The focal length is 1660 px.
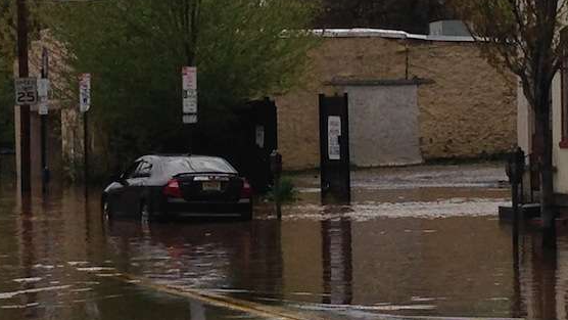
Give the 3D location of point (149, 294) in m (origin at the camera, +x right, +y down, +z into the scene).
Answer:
(-1.36, 1.37, 16.90)

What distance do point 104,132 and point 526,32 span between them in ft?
89.8

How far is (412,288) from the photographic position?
1684 cm

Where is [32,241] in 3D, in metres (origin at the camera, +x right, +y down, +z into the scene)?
(-3.92, 1.27, 25.92)

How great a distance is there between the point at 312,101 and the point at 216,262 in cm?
3464

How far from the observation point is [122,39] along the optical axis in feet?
126

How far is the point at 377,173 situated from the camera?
52655 mm

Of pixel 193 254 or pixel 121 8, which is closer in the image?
pixel 193 254

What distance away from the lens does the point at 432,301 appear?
1563 centimetres

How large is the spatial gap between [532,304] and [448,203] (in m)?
19.2

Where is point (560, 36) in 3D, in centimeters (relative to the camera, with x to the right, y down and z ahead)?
(345, -154, 2069)

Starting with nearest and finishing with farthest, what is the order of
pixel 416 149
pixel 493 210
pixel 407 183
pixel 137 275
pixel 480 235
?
pixel 137 275
pixel 480 235
pixel 493 210
pixel 407 183
pixel 416 149

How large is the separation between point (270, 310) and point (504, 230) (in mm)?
11098

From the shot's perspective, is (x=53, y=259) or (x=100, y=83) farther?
(x=100, y=83)

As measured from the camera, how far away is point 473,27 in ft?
68.8

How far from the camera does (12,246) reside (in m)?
24.9

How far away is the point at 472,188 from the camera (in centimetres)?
4199

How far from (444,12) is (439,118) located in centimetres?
1586

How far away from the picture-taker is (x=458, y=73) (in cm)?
5617

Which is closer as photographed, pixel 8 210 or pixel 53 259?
pixel 53 259

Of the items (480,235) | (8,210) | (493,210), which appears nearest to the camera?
(480,235)

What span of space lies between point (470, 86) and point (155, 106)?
64.4 ft

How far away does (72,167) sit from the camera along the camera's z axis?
53.3m
